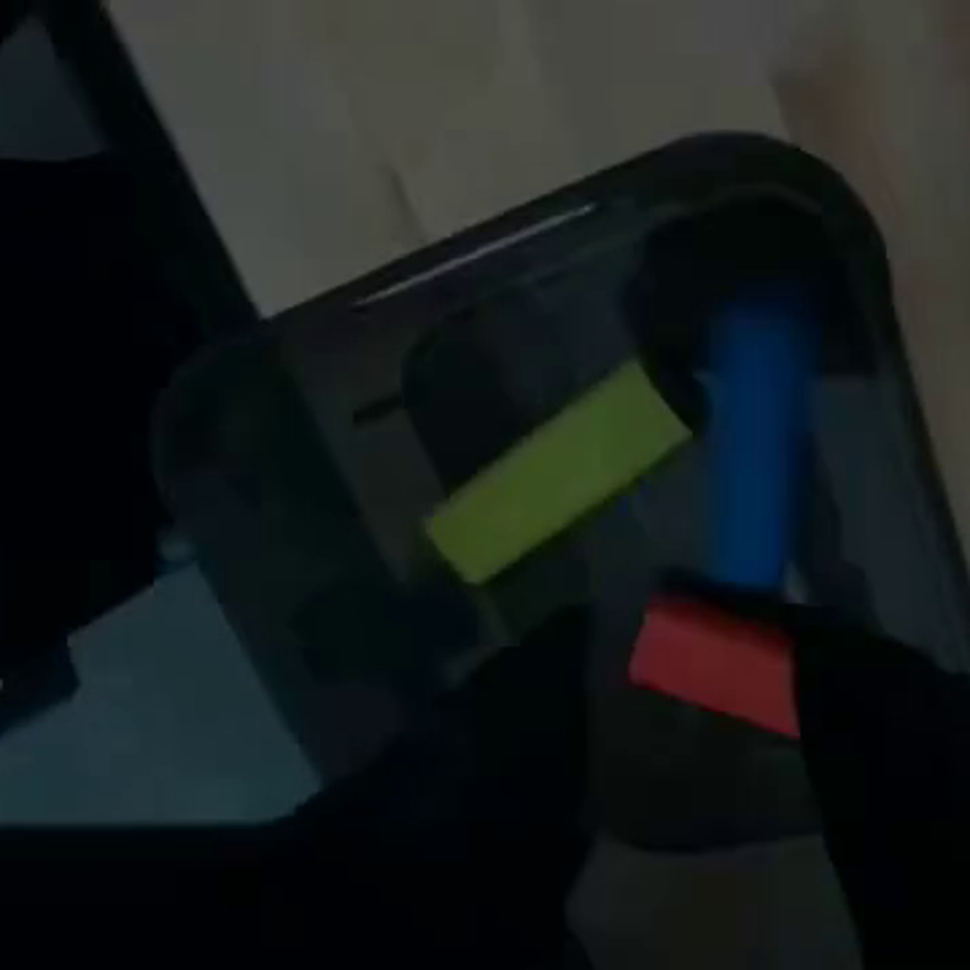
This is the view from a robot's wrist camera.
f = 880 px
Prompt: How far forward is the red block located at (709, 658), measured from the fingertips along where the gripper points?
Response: 7.0 cm

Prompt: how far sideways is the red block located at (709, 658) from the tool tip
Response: Right 1.0 cm

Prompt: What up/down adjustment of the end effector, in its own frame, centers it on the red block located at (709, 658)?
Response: Down 4.6 cm

